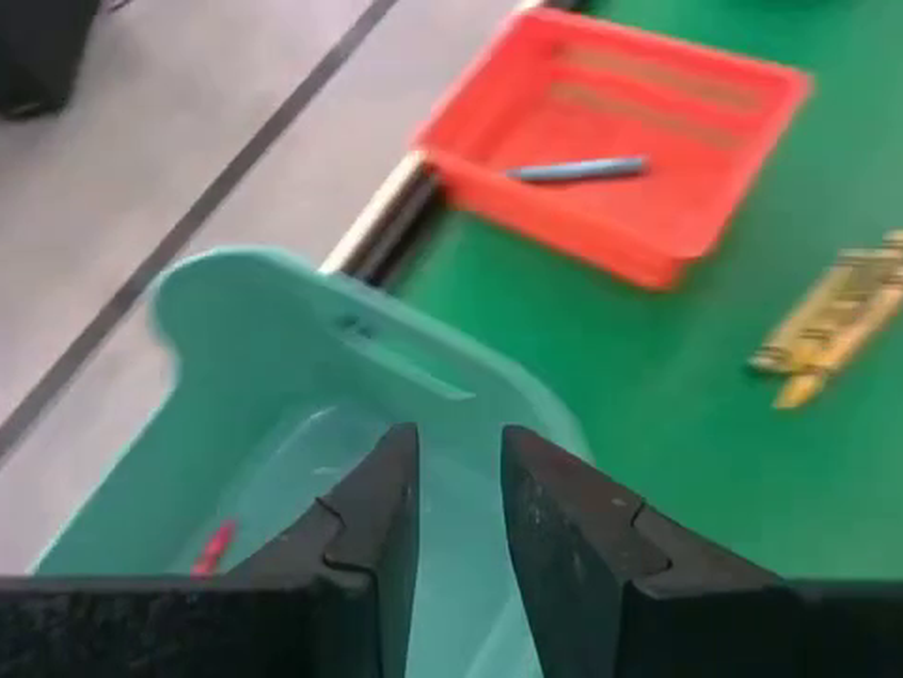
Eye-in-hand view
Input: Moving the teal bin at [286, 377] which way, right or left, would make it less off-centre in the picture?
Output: Right
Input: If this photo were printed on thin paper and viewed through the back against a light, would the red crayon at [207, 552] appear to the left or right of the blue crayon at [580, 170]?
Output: Right
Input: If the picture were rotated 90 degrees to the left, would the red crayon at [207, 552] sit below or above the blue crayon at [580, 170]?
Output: Below
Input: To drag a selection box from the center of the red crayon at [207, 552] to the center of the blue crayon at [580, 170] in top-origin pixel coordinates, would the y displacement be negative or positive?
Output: Negative
